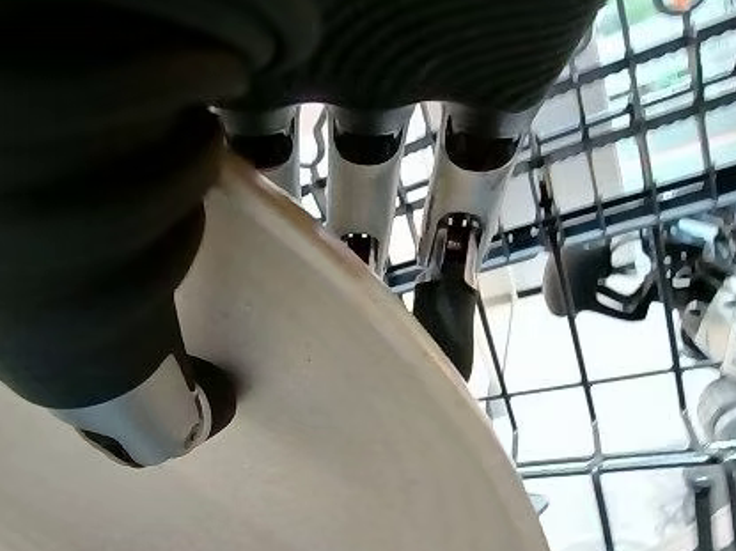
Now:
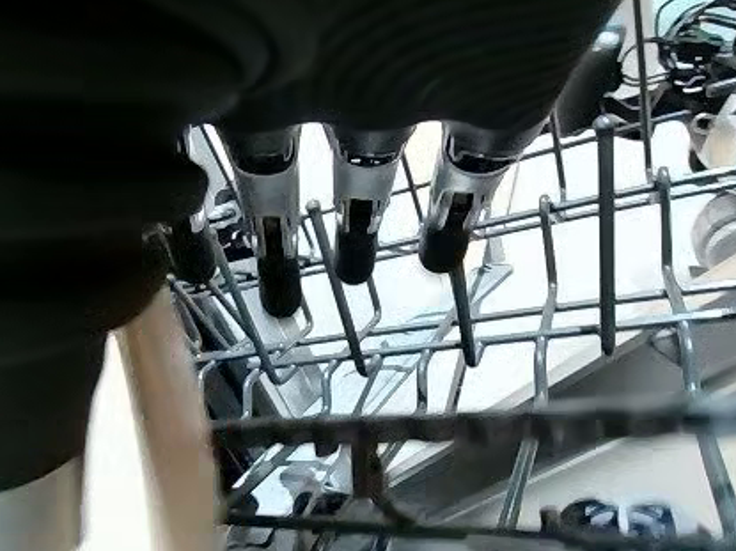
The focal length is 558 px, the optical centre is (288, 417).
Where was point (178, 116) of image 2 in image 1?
on the gripper
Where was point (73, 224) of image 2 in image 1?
on the gripper
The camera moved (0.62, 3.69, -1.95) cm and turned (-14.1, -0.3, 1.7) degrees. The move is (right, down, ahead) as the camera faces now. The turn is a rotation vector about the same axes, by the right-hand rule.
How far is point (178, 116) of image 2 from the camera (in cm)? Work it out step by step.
Same point in image 1: it moves with the camera, so can't triangulate
Depth ≈ 6.5 cm
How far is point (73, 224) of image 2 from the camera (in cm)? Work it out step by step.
Same point in image 1: it moves with the camera, so can't triangulate
Depth ≈ 6.4 cm
